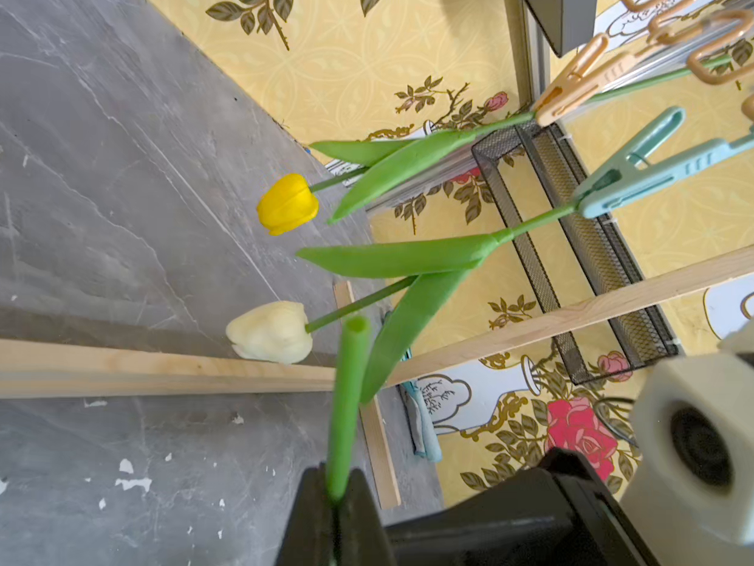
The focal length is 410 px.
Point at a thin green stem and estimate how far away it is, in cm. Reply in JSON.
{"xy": [346, 405], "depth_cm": 7.3}
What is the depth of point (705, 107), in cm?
70.1
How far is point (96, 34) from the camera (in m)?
0.346
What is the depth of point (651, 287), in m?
0.408
